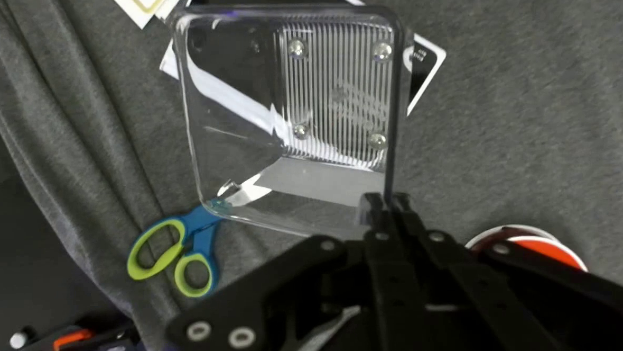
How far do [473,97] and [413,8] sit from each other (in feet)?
0.27

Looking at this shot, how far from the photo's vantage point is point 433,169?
1.055 feet

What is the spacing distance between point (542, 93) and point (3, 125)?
1.554ft

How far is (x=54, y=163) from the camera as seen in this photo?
0.38 m

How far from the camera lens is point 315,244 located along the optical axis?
0.12 metres

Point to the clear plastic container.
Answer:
(294, 114)

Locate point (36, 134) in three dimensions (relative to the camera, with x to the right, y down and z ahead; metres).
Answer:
(-0.258, -0.039, 0.371)

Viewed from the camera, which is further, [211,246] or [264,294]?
[211,246]

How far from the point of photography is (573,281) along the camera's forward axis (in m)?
0.10

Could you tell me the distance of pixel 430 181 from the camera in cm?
32.4

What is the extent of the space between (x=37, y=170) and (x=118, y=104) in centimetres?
10.1

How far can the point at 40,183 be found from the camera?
37.6 cm

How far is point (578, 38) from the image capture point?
28.6 cm

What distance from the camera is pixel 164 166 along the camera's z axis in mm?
368

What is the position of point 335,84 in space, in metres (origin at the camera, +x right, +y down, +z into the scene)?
(0.013, -0.047, 0.200)

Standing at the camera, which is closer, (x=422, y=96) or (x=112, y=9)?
(x=422, y=96)

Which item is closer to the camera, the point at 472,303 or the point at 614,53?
the point at 472,303

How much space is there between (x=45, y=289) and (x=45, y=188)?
12.4 cm
